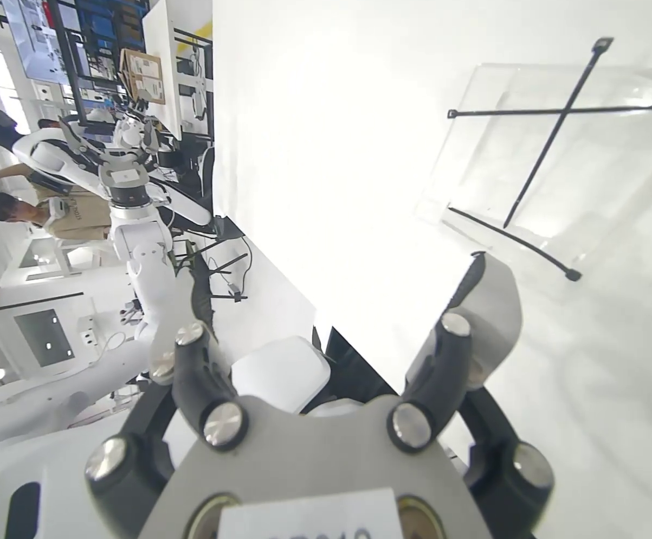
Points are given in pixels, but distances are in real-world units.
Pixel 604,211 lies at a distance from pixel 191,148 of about 104 inches.
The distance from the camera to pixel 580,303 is 6 inches.
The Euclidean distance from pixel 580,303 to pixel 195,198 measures 80 inches.
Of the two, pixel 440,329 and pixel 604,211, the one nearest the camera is pixel 440,329.
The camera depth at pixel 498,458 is 3 inches.
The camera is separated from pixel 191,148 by 84 inches.
